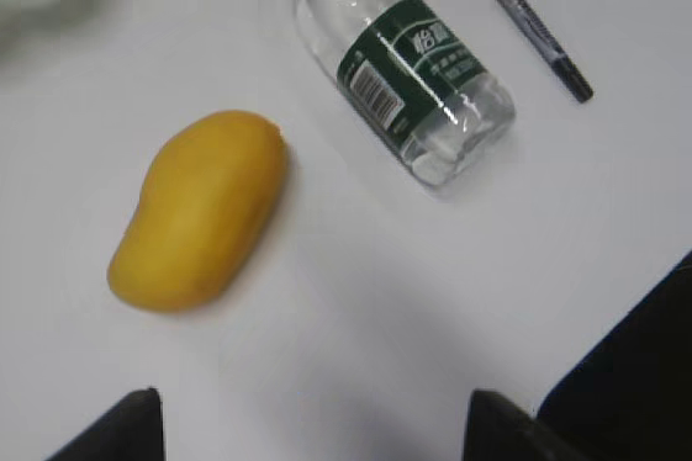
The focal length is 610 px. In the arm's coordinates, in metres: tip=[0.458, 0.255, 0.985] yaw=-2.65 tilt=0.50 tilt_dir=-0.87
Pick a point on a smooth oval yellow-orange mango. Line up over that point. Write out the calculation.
Smooth oval yellow-orange mango: pixel (214, 183)
Spot straight below the gripper: (346, 375)
Gap right in the image: about -0.063 m
Gap up in the image: about 0.094 m
Image right, in the arm's axes = (cos(yaw), sin(yaw)) = (cos(-2.65), sin(-2.65)) = (-0.882, -0.472)
Image up, in the arm's axes = (-sin(yaw), cos(yaw)) = (0.472, -0.882)
Move = gap right * image right + gap up * image up = -0.063 * (-0.882, -0.472) + 0.094 * (0.472, -0.882) = (0.100, -0.053) m
New position = tip + move = (0.458, 0.255) + (0.100, -0.053) = (0.558, 0.202) m
Distance to move = sqrt(0.100^2 + (-0.053)^2) = 0.113 m
Lined up already (within 0.02 m)? 0.113 >= 0.02, so no
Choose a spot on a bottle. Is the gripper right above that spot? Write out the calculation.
Bottle: pixel (418, 86)
Spot straight below the gripper: (346, 375)
Gap right in the image: about 0.035 m
Gap up in the image: about 0.140 m
Image right, in the arm's axes = (cos(yaw), sin(yaw)) = (cos(-2.65), sin(-2.65)) = (-0.882, -0.472)
Image up, in the arm's axes = (-sin(yaw), cos(yaw)) = (0.472, -0.882)
Move = gap right * image right + gap up * image up = 0.035 * (-0.882, -0.472) + 0.140 * (0.472, -0.882) = (0.035, -0.140) m
New position = tip + move = (0.458, 0.255) + (0.035, -0.140) = (0.493, 0.115) m
Distance to move = sqrt(0.035^2 + (-0.140)^2) = 0.144 m
Lined up (within 0.02 m)? 0.144 >= 0.02, so no
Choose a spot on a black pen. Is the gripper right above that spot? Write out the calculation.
Black pen: pixel (537, 35)
Spot straight below the gripper: (346, 375)
Gap right in the image: about 0.104 m
Gap up in the image: about 0.188 m
Image right, in the arm's axes = (cos(yaw), sin(yaw)) = (cos(-2.65), sin(-2.65)) = (-0.882, -0.472)
Image up, in the arm's axes = (-sin(yaw), cos(yaw)) = (0.472, -0.882)
Move = gap right * image right + gap up * image up = 0.104 * (-0.882, -0.472) + 0.188 * (0.472, -0.882) = (-0.003, -0.215) m
New position = tip + move = (0.458, 0.255) + (-0.003, -0.215) = (0.455, 0.040) m
Distance to move = sqrt((-0.003)^2 + (-0.215)^2) = 0.215 m
Lined up (within 0.02 m)? 0.215 >= 0.02, so no
